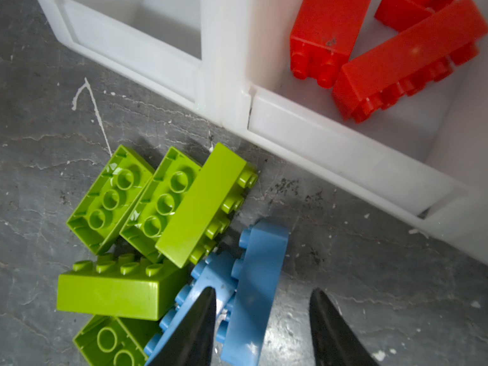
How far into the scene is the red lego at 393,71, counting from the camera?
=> About 9.9 cm
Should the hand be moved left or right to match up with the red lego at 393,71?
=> Right
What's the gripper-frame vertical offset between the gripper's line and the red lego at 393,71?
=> Up by 8.4 cm
